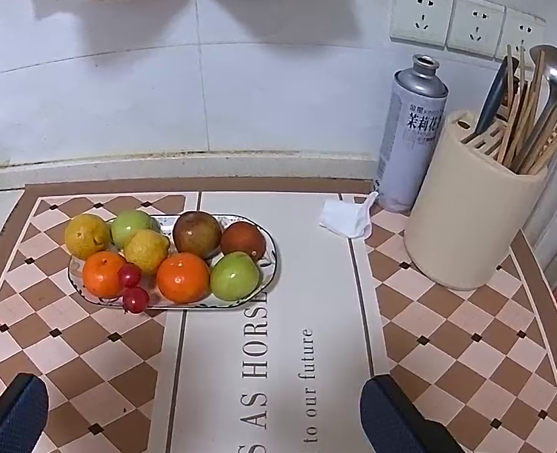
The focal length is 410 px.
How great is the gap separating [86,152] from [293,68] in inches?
14.50

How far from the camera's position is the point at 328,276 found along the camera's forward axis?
544 millimetres

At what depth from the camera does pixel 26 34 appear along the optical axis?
0.459 m

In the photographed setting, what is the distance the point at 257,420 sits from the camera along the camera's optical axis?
0.397 m

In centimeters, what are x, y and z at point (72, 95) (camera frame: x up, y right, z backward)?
(21.0, -30.6, -54.7)

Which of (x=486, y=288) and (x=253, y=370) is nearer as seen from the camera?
(x=253, y=370)

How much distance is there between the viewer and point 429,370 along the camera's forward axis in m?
0.451

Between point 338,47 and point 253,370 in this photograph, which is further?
point 338,47

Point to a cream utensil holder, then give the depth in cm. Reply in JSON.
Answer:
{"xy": [469, 220], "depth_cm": 46.2}

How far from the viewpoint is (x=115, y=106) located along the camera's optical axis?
1.887ft

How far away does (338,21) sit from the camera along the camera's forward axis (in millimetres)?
505

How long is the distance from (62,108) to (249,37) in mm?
311

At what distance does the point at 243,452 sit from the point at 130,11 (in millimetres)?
557

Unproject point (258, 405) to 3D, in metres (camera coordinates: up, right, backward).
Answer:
(-0.192, -0.017, -0.411)

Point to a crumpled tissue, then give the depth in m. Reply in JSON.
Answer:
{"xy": [346, 214], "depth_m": 0.612}

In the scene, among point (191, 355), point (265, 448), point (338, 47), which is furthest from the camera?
point (338, 47)

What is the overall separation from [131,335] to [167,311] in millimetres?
55

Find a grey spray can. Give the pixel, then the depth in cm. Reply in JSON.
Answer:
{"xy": [410, 127], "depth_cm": 53.6}

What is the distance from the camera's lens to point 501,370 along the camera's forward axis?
454 mm

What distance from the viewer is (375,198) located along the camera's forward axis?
60.3 cm

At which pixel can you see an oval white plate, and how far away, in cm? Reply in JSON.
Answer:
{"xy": [268, 277], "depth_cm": 50.1}
